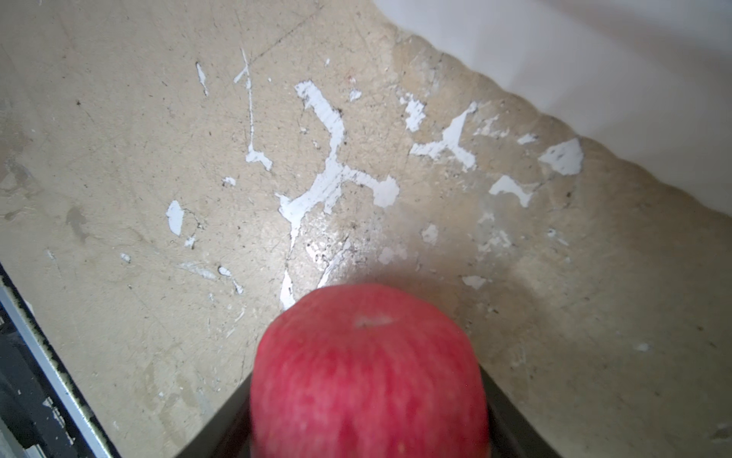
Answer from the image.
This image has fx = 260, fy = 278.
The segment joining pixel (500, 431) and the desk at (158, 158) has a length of 19cm.
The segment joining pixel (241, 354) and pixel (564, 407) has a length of 15cm.
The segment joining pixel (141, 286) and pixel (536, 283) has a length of 21cm.
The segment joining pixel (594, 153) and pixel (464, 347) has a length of 9cm.
